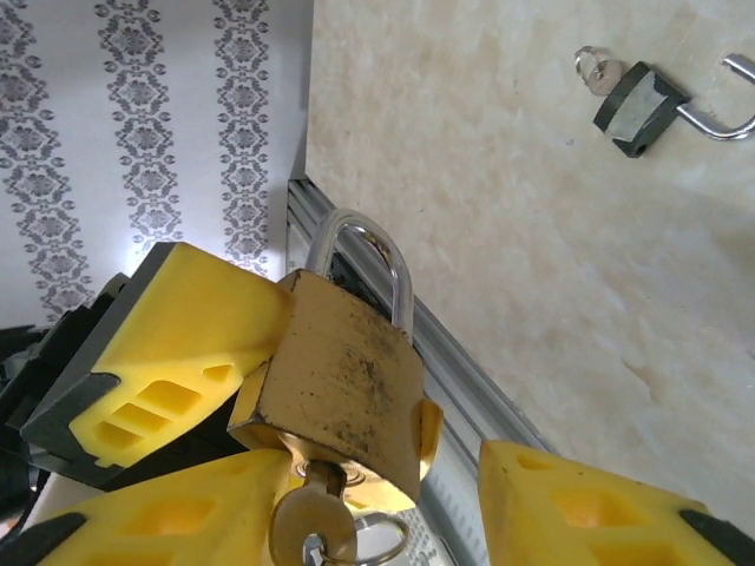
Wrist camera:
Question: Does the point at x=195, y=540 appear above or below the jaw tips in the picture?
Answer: The point at x=195, y=540 appears below the jaw tips in the picture.

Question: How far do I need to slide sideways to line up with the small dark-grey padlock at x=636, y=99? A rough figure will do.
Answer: Close to 12 cm to the right.

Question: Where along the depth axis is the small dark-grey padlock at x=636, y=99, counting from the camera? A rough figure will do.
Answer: It's 20 cm away.

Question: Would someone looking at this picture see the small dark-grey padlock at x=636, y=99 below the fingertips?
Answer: No.

